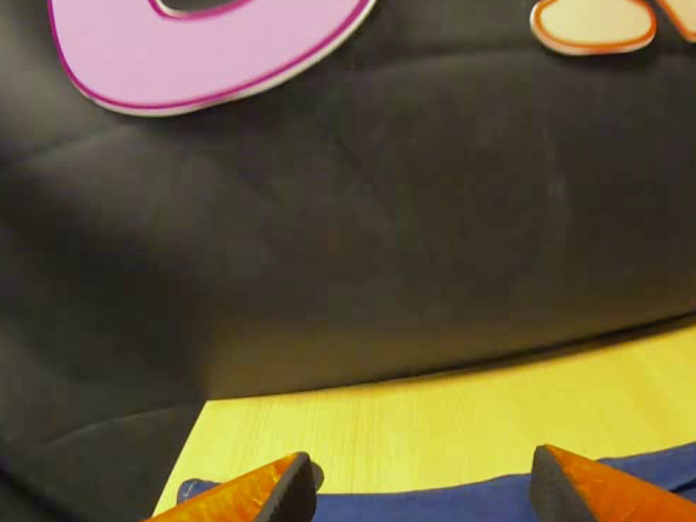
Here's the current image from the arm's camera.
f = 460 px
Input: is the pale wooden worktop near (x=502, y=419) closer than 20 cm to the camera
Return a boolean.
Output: false
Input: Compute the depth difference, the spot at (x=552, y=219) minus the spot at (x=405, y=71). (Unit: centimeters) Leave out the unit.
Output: 5.5
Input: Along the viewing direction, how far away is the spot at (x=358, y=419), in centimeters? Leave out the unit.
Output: 42.1
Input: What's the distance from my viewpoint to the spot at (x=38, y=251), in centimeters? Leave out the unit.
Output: 39.1
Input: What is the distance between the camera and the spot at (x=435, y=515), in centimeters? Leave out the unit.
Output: 28.6
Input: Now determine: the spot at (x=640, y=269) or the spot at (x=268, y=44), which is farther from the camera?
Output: spot at (x=640, y=269)
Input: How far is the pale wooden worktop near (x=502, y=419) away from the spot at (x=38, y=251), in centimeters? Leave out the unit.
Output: 49.4
